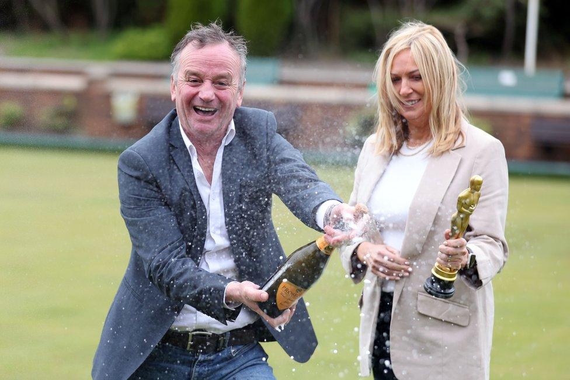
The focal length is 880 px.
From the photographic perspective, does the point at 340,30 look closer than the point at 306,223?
No

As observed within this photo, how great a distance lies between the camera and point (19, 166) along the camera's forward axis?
1786 centimetres

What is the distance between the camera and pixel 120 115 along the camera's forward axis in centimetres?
2114

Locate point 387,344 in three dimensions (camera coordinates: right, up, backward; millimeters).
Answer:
(476, -714, -4070)

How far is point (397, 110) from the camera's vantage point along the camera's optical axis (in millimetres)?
4277

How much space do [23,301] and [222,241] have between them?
5.70 metres

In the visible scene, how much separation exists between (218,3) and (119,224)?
57.5 ft

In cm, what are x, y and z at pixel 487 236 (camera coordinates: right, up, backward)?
(90, -21, -389)

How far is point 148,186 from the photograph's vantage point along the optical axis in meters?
3.47

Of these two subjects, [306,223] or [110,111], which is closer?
[306,223]

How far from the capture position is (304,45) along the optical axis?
31078 mm

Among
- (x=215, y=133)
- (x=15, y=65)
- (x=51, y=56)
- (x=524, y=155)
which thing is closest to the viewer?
(x=215, y=133)

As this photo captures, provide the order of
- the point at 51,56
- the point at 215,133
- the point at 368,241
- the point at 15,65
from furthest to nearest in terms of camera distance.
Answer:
the point at 51,56, the point at 15,65, the point at 368,241, the point at 215,133

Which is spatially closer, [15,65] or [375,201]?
[375,201]

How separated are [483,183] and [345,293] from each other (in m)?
5.23

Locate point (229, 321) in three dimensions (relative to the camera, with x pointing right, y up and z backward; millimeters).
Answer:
(-220, -524, -3504)

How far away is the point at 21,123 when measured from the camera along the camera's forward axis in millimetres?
21844

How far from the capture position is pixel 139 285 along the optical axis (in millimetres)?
3557

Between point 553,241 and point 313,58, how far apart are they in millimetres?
19477

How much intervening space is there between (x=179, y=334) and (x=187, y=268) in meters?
0.35

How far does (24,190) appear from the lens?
1459 centimetres

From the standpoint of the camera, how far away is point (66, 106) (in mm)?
21531

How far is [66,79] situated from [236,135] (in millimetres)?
19903
